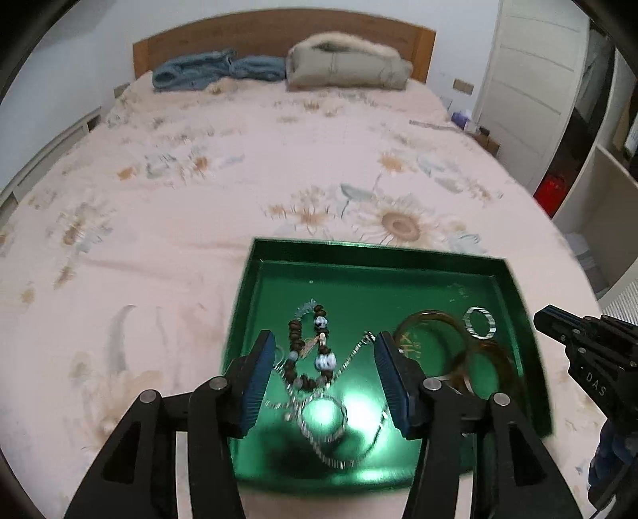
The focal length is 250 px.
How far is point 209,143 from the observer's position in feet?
1.443

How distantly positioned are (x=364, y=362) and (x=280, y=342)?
0.072m

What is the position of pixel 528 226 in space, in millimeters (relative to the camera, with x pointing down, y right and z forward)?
(-90, 409, 362)

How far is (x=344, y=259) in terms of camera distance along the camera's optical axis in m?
0.249

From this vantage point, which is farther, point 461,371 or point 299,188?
point 299,188

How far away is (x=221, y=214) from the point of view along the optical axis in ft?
0.963

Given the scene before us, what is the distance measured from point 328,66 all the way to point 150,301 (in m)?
0.990

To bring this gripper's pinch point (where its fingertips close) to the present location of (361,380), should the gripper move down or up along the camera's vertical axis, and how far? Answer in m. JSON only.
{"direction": "down", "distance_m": 0.053}

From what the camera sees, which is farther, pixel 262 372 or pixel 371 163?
pixel 371 163

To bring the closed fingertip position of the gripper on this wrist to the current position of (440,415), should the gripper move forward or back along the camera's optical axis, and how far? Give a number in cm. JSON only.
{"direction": "back", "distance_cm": 7.2}

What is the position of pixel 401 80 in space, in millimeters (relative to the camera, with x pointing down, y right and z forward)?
(-814, 325, 771)

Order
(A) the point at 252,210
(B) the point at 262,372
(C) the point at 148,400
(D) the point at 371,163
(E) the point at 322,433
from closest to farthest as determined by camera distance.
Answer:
(C) the point at 148,400
(B) the point at 262,372
(E) the point at 322,433
(A) the point at 252,210
(D) the point at 371,163

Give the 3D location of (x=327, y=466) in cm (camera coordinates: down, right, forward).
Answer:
(14.3, 0.2, 13.9)

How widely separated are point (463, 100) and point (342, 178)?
1.606 meters

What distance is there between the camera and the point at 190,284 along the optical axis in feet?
0.735

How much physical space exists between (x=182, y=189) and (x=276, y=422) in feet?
1.148

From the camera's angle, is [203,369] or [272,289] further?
[272,289]

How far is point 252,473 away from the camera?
0.130 meters

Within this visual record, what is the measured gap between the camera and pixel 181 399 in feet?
0.217

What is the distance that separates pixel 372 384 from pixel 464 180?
457 millimetres

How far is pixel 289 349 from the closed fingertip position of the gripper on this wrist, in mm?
77

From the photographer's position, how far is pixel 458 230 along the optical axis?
31.3 cm

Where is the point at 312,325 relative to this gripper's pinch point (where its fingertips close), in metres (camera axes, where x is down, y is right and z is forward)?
(0.012, -0.011, 0.084)

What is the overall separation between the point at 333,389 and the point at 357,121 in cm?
64.7

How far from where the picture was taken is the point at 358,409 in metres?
0.170

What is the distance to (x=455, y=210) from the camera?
352mm

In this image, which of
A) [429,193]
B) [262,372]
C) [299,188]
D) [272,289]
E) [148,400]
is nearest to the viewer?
[148,400]
